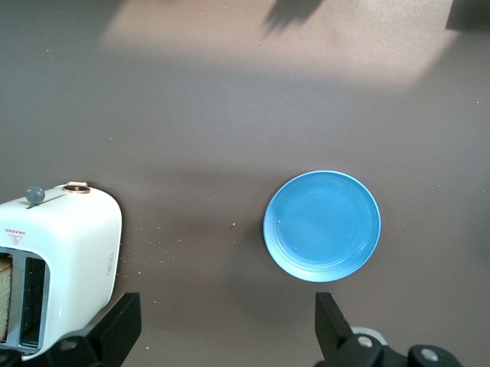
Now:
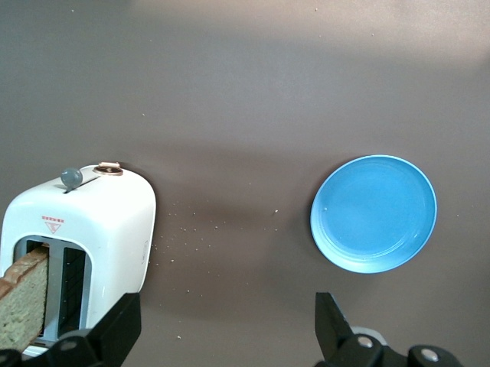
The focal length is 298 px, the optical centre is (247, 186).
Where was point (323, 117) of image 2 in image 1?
[272, 137]
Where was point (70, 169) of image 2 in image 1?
[34, 187]
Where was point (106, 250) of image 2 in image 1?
[63, 259]
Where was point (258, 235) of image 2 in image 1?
[218, 247]
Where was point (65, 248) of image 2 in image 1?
[27, 258]
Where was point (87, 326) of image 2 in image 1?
[45, 331]
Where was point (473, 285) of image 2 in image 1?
[425, 292]
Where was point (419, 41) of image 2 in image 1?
[354, 69]
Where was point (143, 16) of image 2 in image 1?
[108, 53]
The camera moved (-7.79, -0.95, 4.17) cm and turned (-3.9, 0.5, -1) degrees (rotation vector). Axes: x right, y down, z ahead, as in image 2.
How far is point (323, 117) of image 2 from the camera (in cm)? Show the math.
In image 1: (272, 137)
Lens distortion: small
Corrected for the turn = (272, 137) rotated by (3.9, -0.5, 1) degrees = (271, 116)
Shift in x = 271 − 323 = -52 px
Pixels from centre = 271 − 247 = 24 px
Depth = (focal length × move right − pixels from centre × move ahead) / shift = (298 × (-7.79) − 24 × 4.17) / (-52) = (-2321.42 − 100.08) / (-52) = -2421.5 / (-52) = 46.6 cm
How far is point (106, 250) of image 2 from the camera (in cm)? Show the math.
In image 1: (63, 259)
Lens distortion: small
Corrected for the turn = (63, 259) rotated by (3.9, -0.5, 1) degrees = (61, 235)
Shift in x = 61 − 106 = -45 px
Pixels from centre = 61 − 247 = -186 px
Depth = (focal length × move right − pixels from centre × move ahead) / shift = (298 × (-7.79) − (-186) × 4.17) / (-45) = (-2321.42 − (-775.62)) / (-45) = -1545.8 / (-45) = 34.4 cm
